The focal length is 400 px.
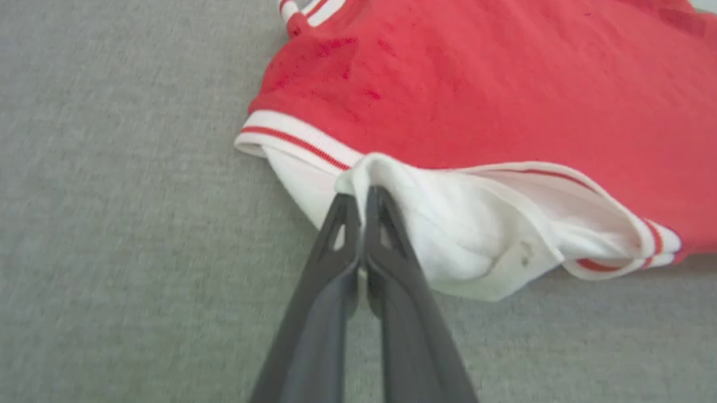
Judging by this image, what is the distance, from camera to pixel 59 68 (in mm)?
171

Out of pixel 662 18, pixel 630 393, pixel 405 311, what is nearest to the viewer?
pixel 405 311

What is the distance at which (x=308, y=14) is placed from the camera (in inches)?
8.41

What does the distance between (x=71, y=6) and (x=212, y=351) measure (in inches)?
7.75

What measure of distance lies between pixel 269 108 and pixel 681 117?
24.7 centimetres

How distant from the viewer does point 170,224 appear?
14.6 cm

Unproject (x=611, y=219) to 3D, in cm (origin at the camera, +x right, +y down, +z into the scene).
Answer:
(9.2, 0.6, 14.3)

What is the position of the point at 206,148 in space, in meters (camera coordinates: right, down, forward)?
(-0.065, -0.023, 0.165)

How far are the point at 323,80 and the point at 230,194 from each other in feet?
0.225

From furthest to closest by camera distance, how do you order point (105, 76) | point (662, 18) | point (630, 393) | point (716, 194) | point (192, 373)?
point (662, 18)
point (716, 194)
point (105, 76)
point (630, 393)
point (192, 373)

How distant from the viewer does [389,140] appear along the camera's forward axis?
17.4 centimetres

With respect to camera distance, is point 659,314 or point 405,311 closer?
point 405,311

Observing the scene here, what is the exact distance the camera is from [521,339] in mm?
151

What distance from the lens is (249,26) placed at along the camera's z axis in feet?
0.685

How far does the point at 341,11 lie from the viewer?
225mm

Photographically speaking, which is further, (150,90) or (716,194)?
(716,194)

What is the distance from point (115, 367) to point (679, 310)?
8.61 inches

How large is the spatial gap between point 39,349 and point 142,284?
3.4 cm

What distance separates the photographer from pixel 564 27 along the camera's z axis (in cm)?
26.3

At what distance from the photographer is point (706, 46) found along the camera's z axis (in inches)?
11.78

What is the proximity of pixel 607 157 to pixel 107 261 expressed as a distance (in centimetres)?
22.9

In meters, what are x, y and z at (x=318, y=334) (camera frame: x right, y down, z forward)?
(-0.007, 0.022, 0.068)

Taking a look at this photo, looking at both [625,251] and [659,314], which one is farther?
[659,314]
